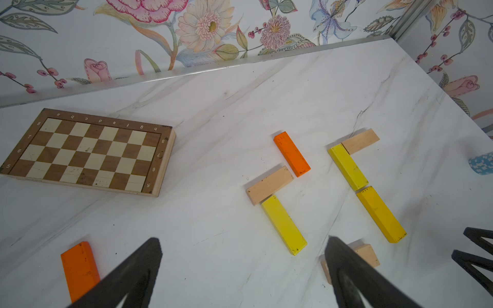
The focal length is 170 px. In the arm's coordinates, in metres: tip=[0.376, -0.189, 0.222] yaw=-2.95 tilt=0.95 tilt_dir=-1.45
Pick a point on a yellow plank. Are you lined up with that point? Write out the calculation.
Yellow plank: pixel (288, 231)
Going straight down, the gripper lands at: (233, 246)
Error right in the picture ≈ 0.089 m
Error up in the picture ≈ 0.019 m
Picture right, in the arm's axes = (cos(yaw), sin(yaw)) = (cos(-2.95), sin(-2.95)) = (-0.982, -0.190)
Picture up, in the arm's axes = (-sin(yaw), cos(yaw)) = (0.190, -0.982)
Move = error right × picture right + error up × picture up = 0.089 × (-0.982, -0.190) + 0.019 × (0.190, -0.982) = (-0.084, -0.036) m
New position = tip + move = (0.376, -0.189) + (-0.084, -0.036) = (0.292, -0.225) m
Distance to move = √((-0.084)² + (-0.036)²) = 0.091 m
Lined up (within 0.02 m)? 0.091 ≥ 0.02, so no
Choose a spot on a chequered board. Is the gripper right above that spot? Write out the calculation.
Chequered board: pixel (74, 149)
Going straight down, the gripper lands at: (233, 246)
Error right in the picture ≈ -0.273 m
Error up in the picture ≈ 0.137 m
Picture right, in the arm's axes = (cos(yaw), sin(yaw)) = (cos(-2.95), sin(-2.95)) = (-0.982, -0.190)
Picture up, in the arm's axes = (-sin(yaw), cos(yaw)) = (0.190, -0.982)
Move = error right × picture right + error up × picture up = -0.273 × (-0.982, -0.190) + 0.137 × (0.190, -0.982) = (0.294, -0.083) m
New position = tip + move = (0.376, -0.189) + (0.294, -0.083) = (0.670, -0.272) m
Distance to move = √(0.294² + (-0.083)²) = 0.305 m
Lined up (within 0.02 m)? 0.305 ≥ 0.02, so no
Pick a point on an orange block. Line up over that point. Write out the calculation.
Orange block: pixel (77, 259)
Going straight down, the gripper lands at: (233, 246)
Error right in the picture ≈ -0.220 m
Error up in the picture ≈ -0.014 m
Picture right, in the arm's axes = (cos(yaw), sin(yaw)) = (cos(-2.95), sin(-2.95)) = (-0.982, -0.190)
Picture up, in the arm's axes = (-sin(yaw), cos(yaw)) = (0.190, -0.982)
Move = error right × picture right + error up × picture up = -0.220 × (-0.982, -0.190) + (-0.014) × (0.190, -0.982) = (0.213, 0.056) m
New position = tip + move = (0.376, -0.189) + (0.213, 0.056) = (0.589, -0.133) m
Distance to move = √(0.213² + 0.056²) = 0.220 m
Lined up before the move (within 0.02 m)? 0.220 ≥ 0.02, so no
